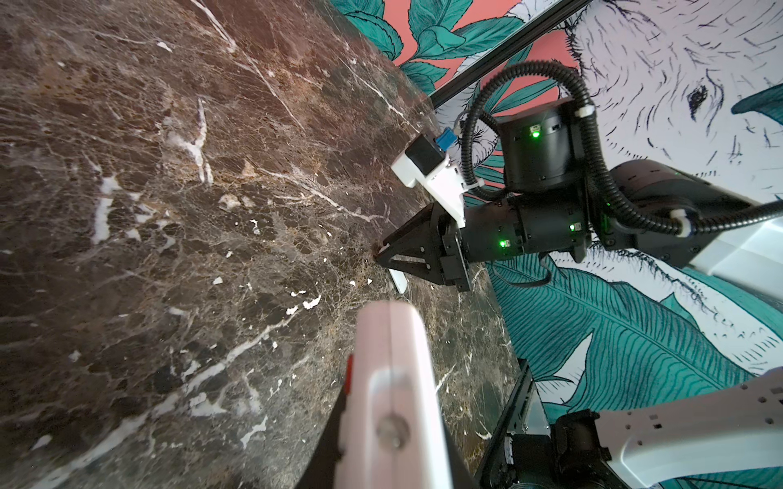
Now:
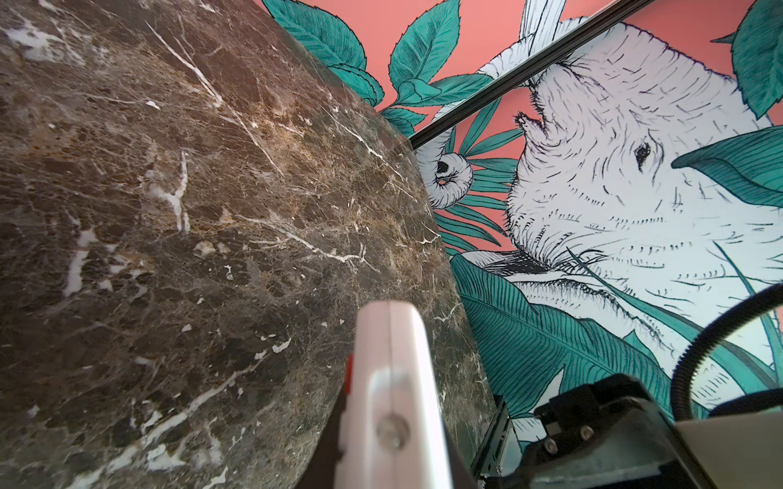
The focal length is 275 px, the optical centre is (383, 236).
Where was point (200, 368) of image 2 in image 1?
[233, 320]
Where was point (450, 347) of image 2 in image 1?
[475, 310]
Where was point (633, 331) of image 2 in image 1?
[672, 294]
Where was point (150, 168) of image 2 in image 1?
[167, 115]
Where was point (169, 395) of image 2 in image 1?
[206, 345]
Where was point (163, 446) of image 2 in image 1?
[204, 394]
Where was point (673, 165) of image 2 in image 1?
[734, 110]
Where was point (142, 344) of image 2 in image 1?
[175, 295]
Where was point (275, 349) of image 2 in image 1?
[306, 305]
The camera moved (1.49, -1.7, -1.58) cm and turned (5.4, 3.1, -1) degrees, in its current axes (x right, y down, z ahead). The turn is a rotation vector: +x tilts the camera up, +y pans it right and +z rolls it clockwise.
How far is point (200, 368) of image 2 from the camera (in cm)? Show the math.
In image 1: (233, 320)
Lens distortion: small, but non-square pixels can throw off triangulation
Depth ≈ 19.2 cm
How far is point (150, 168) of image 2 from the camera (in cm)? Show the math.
In image 1: (167, 115)
Lens distortion: small, but non-square pixels can throw off triangulation
Depth ≈ 21.0 cm
